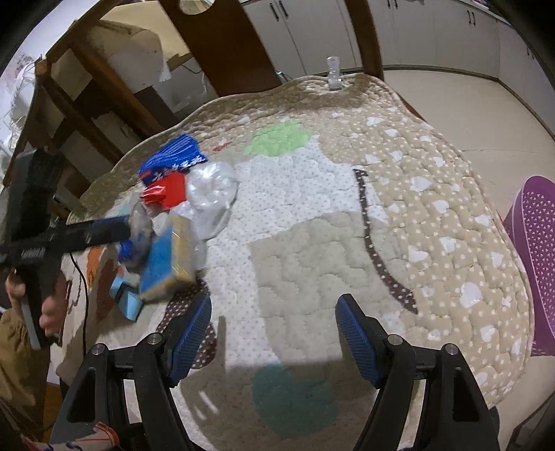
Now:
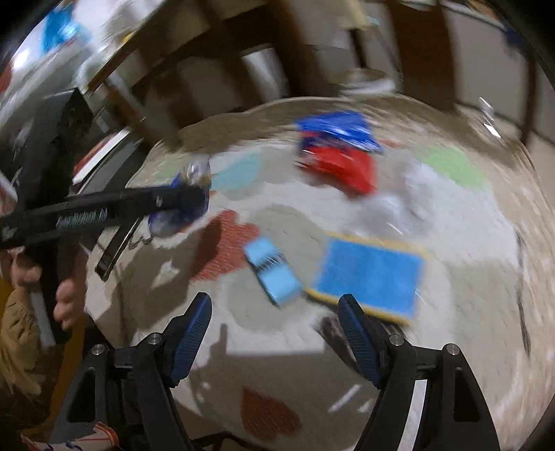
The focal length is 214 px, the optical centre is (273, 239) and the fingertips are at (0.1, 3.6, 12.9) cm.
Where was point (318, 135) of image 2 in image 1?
[151, 171]
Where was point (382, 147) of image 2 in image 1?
[208, 155]
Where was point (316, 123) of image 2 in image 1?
[152, 161]
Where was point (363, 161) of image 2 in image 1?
[180, 179]
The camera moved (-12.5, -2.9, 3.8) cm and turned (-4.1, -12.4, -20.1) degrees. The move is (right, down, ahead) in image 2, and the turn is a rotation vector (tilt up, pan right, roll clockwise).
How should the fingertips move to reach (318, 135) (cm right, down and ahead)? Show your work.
Same point in image 1: (151, 171)
Lens distortion: too large to triangulate
Estimated depth ≈ 24.5 cm
Right of the camera ≈ 5.7 cm
Down from the camera ≈ -13.3 cm
From the fingertips = (right, down, depth) - fingertips = (5.7, -13.3, 24.5) - (0.1, 3.6, 12.9) = (5.6, -16.9, 11.6) cm
Is that point where the fingertips would close? no
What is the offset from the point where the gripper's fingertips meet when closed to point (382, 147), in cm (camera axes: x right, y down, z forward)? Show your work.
Same point in image 1: (208, 155)
Lens distortion: too large to triangulate
Estimated depth ≈ 23.7 cm
Right of the camera ≈ 14.5 cm
Down from the camera ≈ -12.2 cm
From the fingertips = (right, down, depth) - fingertips = (14.5, -12.2, 23.7) - (0.1, 3.6, 12.9) = (14.4, -15.8, 10.8) cm
Is that point where the fingertips would close? no
